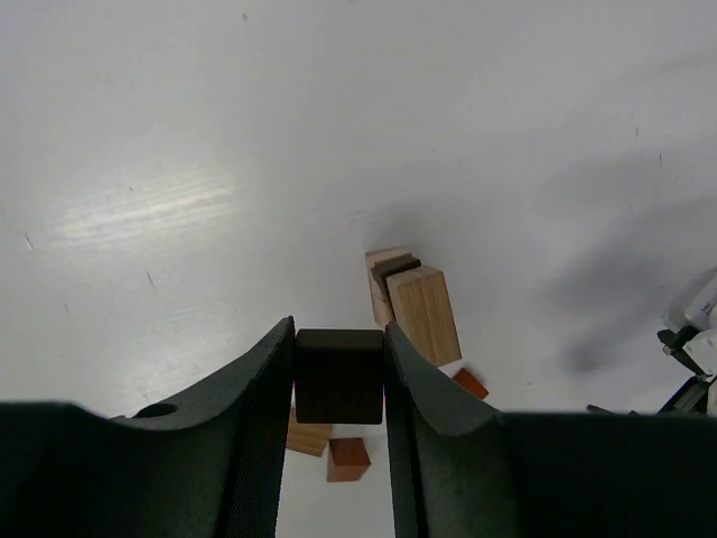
Estimate the camera's range to the dark brown block @ [350, 462].
Approximately 351 mm
What would you say the width of the dark brown block @ [350, 462] is?
Approximately 33 mm
